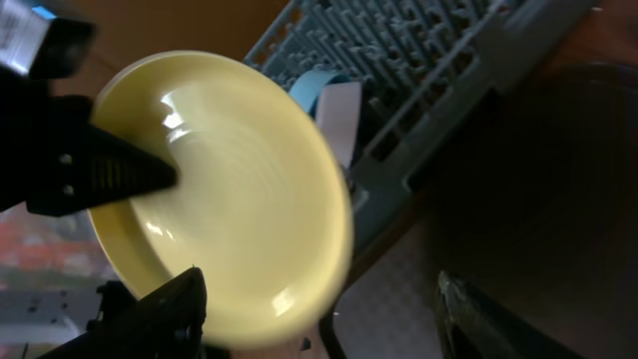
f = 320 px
From the end effector fingertips to the yellow plate at 251,220 it is 12.7 cm.
